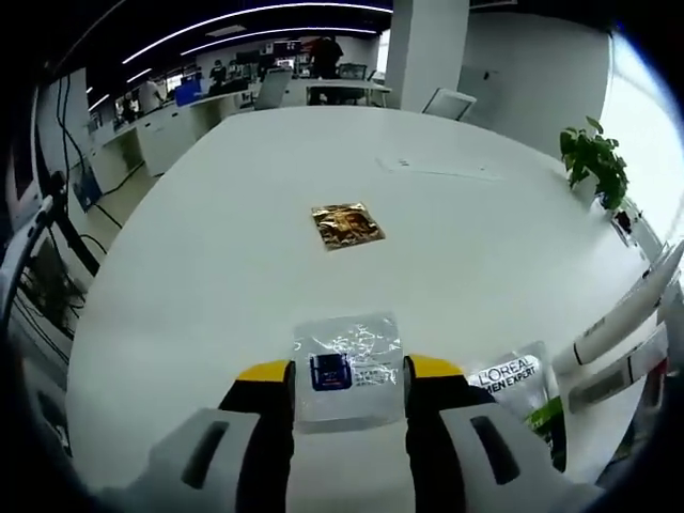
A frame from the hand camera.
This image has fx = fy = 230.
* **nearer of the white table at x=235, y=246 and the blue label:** blue label
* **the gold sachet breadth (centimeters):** 6
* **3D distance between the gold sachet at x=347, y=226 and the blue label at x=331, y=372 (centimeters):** 17
